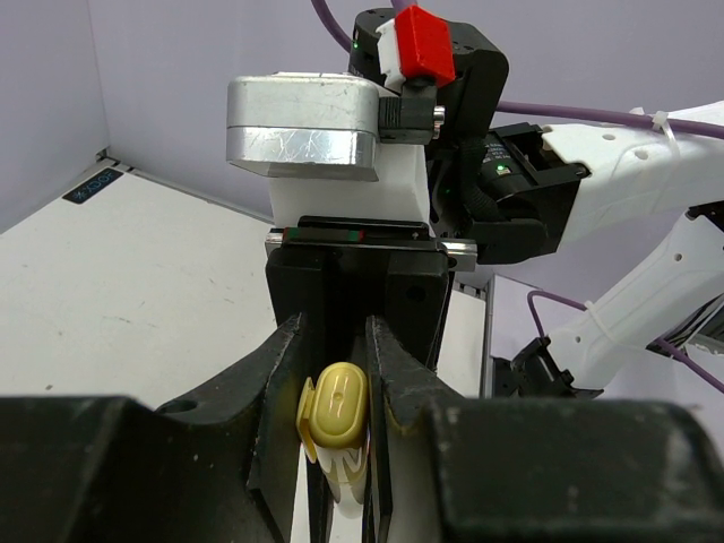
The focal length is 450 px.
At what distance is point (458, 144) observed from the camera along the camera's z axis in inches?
8.89

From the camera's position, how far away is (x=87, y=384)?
19.31 inches

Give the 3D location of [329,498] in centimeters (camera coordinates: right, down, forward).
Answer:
(-0.9, 8.7, 17.3)

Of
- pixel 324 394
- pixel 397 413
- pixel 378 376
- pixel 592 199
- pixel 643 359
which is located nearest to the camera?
pixel 397 413

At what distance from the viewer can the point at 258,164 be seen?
0.12 meters

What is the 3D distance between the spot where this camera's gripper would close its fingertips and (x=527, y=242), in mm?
146

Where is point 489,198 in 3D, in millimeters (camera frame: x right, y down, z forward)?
(74, -42, 241)

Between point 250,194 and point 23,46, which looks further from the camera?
point 250,194

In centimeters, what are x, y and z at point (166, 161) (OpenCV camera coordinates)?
(-34.0, -20.8, 80.4)

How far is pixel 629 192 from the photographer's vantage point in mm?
264

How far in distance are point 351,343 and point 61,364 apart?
1.506 feet

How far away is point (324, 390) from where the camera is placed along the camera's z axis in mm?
115

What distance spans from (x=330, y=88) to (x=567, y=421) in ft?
0.34

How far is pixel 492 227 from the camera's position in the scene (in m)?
0.24

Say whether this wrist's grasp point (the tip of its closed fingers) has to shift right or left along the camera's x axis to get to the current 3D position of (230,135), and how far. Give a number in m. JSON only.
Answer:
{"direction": "left", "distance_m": 0.028}

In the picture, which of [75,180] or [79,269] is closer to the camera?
[79,269]

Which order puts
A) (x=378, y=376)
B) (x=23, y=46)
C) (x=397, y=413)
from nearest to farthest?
(x=397, y=413) → (x=378, y=376) → (x=23, y=46)

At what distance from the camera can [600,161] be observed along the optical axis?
0.25 metres

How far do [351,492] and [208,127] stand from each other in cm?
71.5

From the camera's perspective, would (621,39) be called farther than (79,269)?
No

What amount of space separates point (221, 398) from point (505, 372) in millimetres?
602

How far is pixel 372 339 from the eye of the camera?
0.390 feet

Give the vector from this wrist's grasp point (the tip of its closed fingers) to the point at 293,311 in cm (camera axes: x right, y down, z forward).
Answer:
(-1.6, -0.4, 1.1)

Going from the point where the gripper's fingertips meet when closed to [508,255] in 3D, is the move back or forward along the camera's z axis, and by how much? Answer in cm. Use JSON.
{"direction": "forward", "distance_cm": 10.2}

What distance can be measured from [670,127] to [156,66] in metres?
0.70

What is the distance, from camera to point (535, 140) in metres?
0.27

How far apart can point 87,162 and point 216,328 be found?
445 mm
